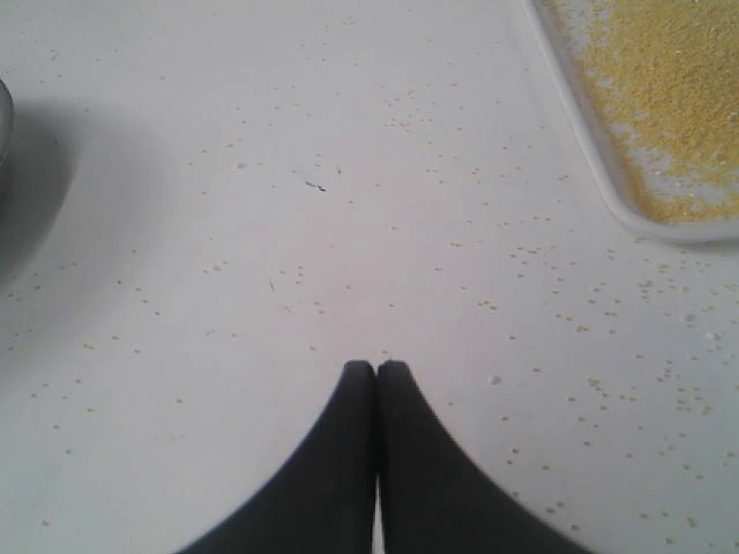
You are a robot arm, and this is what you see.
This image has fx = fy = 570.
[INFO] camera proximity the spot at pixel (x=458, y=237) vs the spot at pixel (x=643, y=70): The spot at pixel (x=458, y=237)
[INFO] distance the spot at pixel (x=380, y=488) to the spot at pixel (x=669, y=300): 20.5 cm
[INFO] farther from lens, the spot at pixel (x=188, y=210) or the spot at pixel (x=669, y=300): The spot at pixel (x=188, y=210)
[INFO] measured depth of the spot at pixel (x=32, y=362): 26.0 cm
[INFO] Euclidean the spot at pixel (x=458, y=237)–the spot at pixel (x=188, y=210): 14.7 cm
